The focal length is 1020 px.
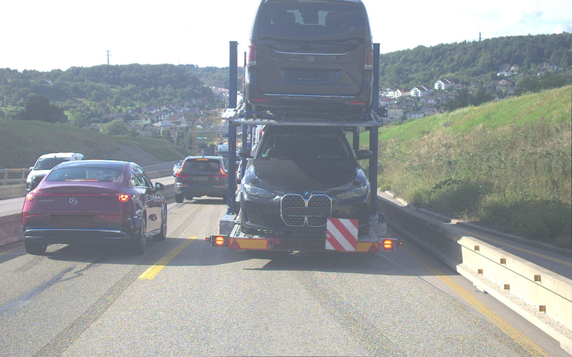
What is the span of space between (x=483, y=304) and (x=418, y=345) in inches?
97.1

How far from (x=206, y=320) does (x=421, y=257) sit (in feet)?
22.1

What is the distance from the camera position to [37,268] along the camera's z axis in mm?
13944

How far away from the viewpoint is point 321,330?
9.10 metres

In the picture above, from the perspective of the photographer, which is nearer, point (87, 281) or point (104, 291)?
point (104, 291)

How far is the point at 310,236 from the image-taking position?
49.9ft

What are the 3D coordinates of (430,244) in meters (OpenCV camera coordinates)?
(2.42, 1.14, 16.85)

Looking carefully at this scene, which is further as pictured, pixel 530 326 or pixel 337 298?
pixel 337 298

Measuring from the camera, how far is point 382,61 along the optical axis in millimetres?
17035

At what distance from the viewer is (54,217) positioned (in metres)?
14.4

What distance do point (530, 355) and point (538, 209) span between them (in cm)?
1228

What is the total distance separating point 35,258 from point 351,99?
5.16m

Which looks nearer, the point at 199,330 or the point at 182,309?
the point at 199,330

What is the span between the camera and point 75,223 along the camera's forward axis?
14.5 m

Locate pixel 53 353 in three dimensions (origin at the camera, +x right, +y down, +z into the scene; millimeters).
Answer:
(-1795, 1386, 7942)

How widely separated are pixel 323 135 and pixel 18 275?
196 inches

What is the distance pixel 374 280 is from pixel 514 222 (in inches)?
334

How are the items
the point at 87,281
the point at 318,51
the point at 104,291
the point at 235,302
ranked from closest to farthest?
the point at 235,302
the point at 104,291
the point at 87,281
the point at 318,51

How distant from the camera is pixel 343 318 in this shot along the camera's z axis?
9755 mm

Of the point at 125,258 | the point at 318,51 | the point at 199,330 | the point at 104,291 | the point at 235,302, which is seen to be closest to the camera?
the point at 199,330

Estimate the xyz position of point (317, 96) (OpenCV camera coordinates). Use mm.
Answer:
(466, -1089, 14206)

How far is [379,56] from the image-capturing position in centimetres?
1423

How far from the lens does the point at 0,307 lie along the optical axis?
1031 centimetres
